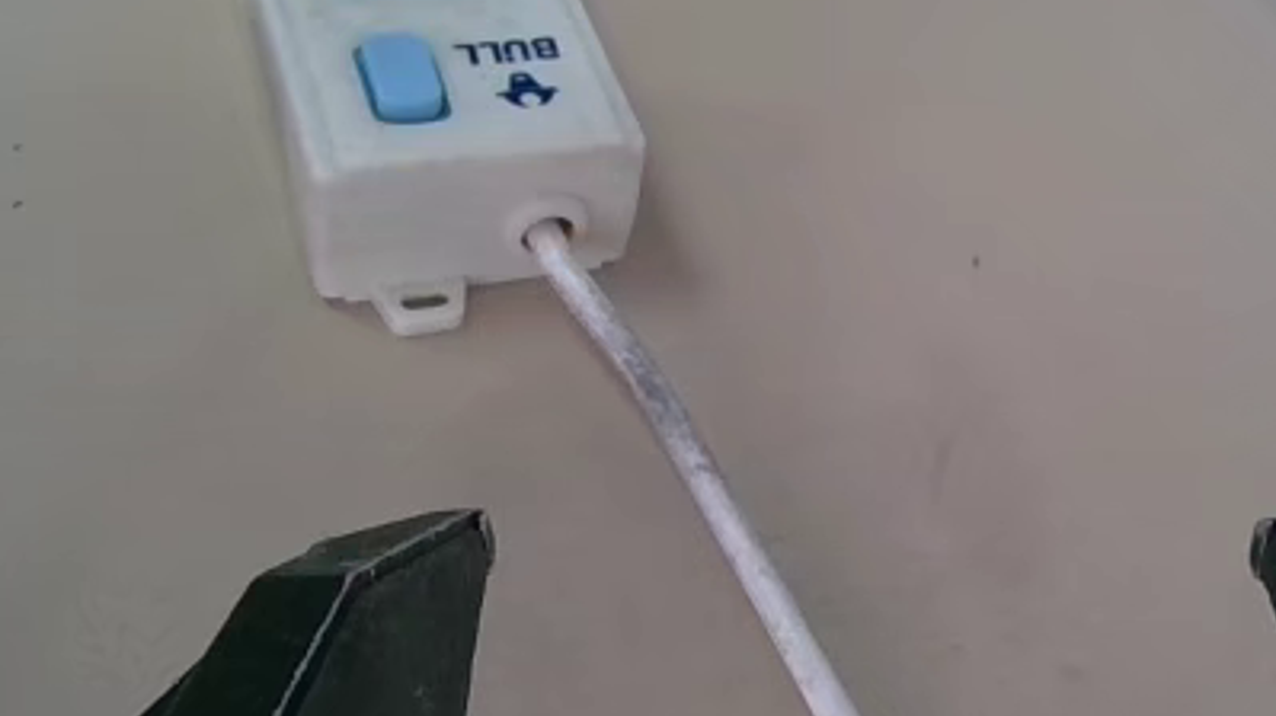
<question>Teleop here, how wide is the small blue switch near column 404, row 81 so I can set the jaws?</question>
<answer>~0.5 inches</answer>
